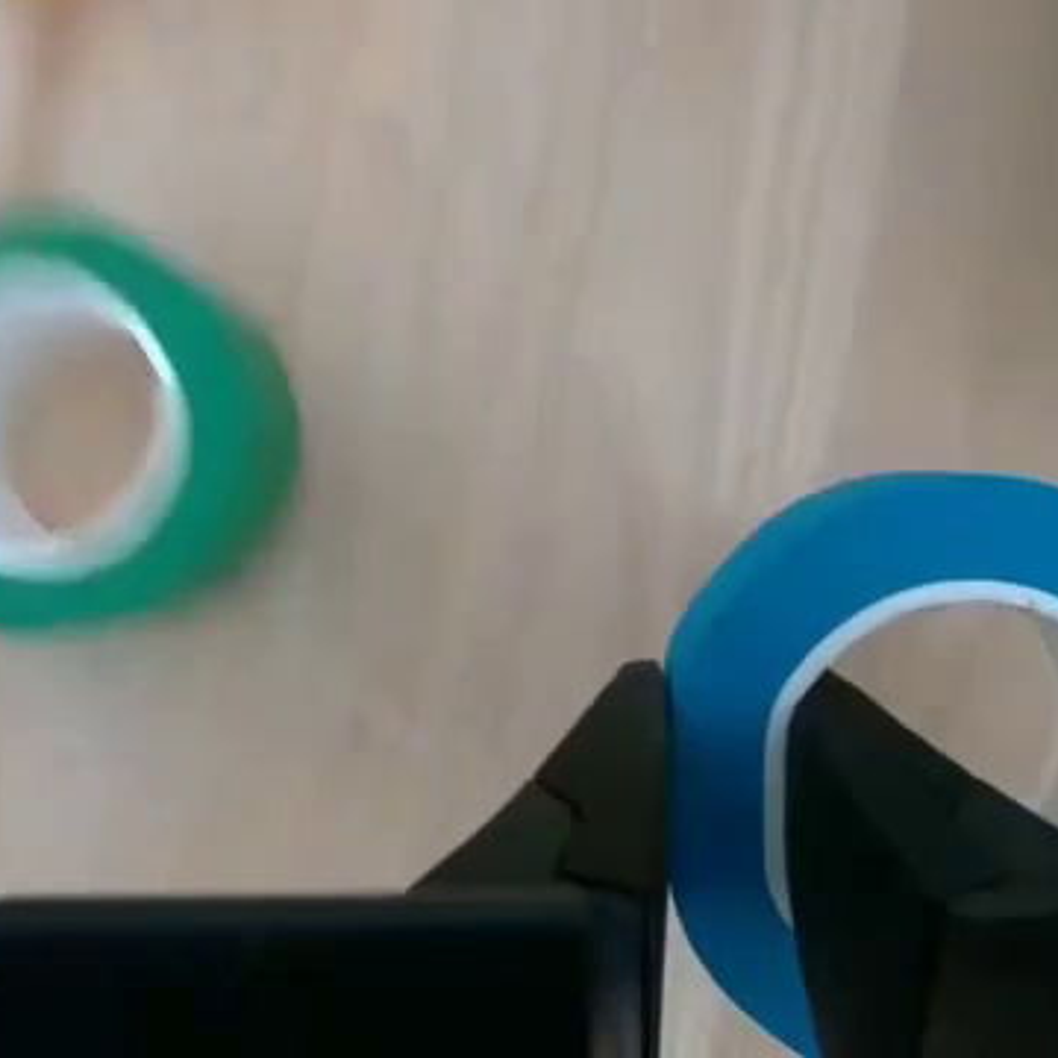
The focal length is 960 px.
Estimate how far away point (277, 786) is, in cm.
16.0
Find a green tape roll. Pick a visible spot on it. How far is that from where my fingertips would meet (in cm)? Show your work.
Where the fingertips would meet: pixel (713, 697), depth ≈ 10.9 cm
Green tape roll: pixel (19, 277), depth ≈ 13.6 cm
Ahead = object depth − fingertip depth = 13.6 − 10.9 = 2.7 cm
Right of the fingertips ≈ -9.7 cm
Down from the fingertips ≈ -5.5 cm
Total distance = √(ahead² + right² + down²) = √(2.7² + (-9.7)² + (-5.5)²) = 11.5 cm
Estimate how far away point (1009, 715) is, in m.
0.16
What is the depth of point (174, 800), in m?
0.16
